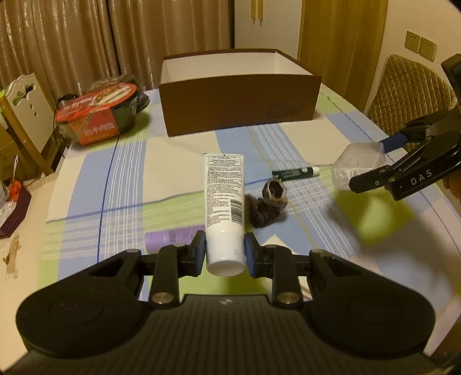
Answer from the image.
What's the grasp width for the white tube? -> 1.1 inches
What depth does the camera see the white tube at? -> 7.1 inches
